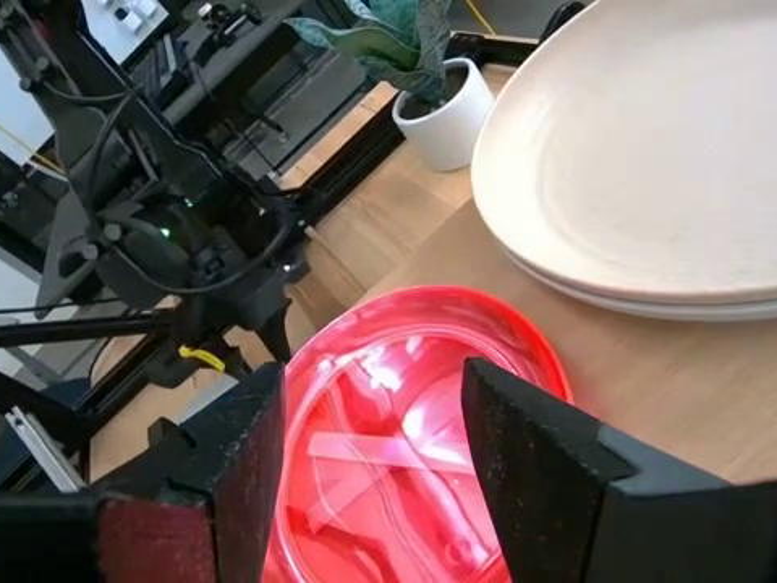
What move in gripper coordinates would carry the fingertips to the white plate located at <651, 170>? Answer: right 5.5 in; up 1.0 in; forward 5.8 in
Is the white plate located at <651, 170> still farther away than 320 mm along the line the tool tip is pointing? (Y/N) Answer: N
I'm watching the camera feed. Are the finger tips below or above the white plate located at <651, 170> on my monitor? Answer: below
